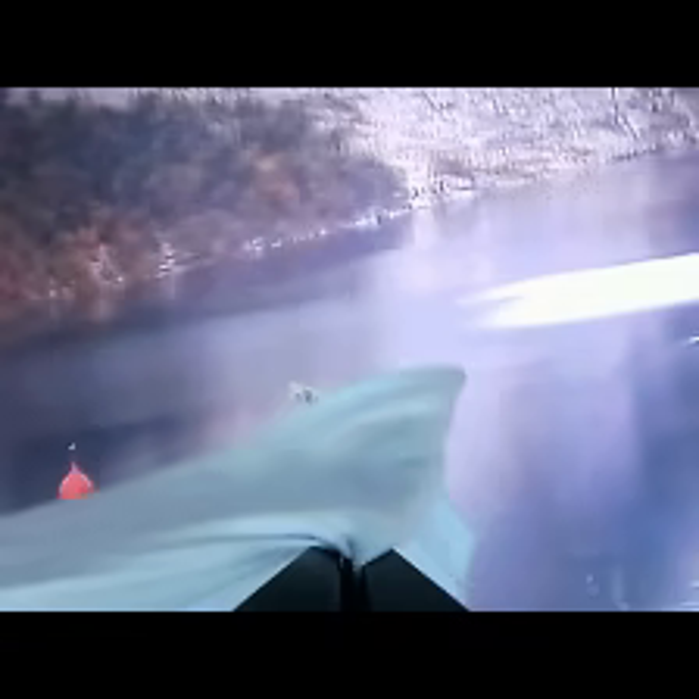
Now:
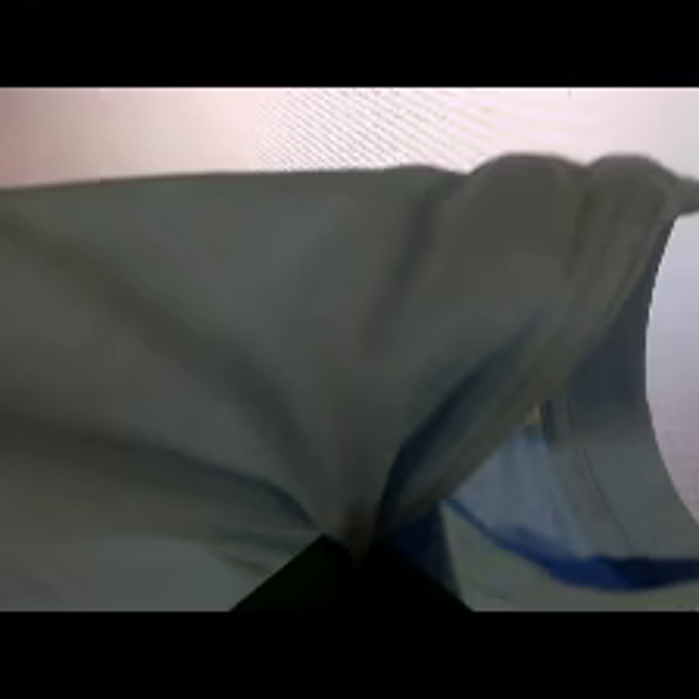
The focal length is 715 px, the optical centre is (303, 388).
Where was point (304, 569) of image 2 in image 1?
on the gripper
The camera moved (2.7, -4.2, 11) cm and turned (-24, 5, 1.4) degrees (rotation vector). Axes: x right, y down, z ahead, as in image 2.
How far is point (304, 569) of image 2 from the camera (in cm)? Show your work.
In image 1: it moves with the camera, so can't triangulate
Depth by eye ≈ 15.8 cm
